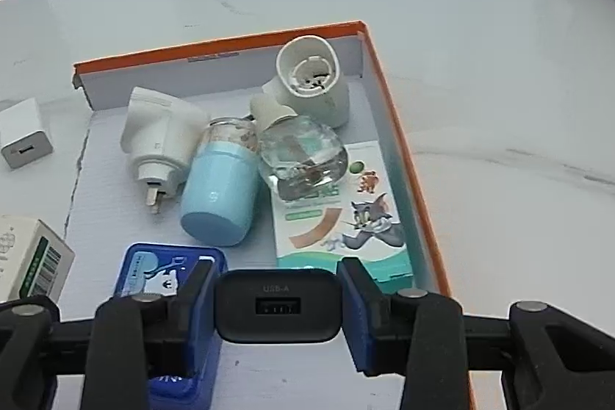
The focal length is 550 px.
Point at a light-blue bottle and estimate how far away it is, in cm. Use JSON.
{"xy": [223, 184], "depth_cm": 32.2}
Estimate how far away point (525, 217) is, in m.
0.324
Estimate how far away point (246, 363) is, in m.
0.280
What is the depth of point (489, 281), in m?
0.298
